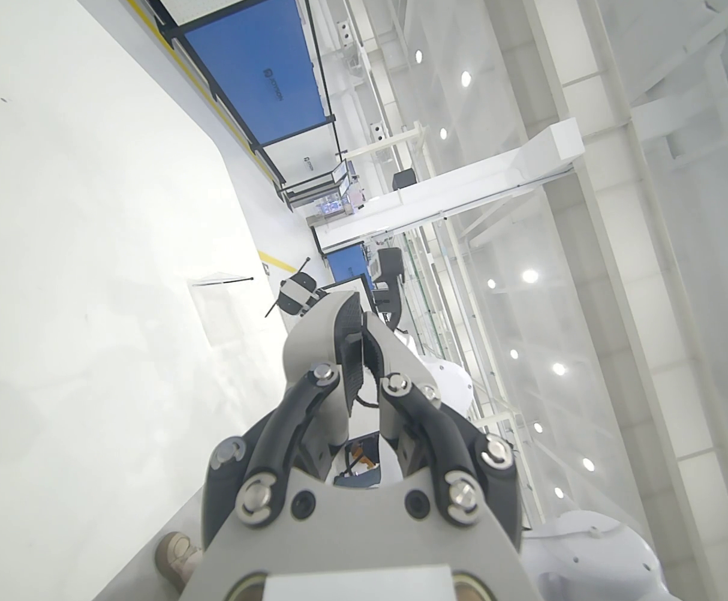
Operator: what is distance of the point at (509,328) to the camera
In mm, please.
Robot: It's roughly 3805 mm from the lens.
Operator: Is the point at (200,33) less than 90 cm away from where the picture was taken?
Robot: No.
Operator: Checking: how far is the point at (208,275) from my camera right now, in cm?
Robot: It's roughly 43 cm from the lens.
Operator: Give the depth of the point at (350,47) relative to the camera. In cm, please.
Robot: I'd say 382 cm.
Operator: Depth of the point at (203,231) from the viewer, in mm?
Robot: 460 mm, roughly.
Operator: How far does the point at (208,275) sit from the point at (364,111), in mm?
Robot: That's roughly 4668 mm.
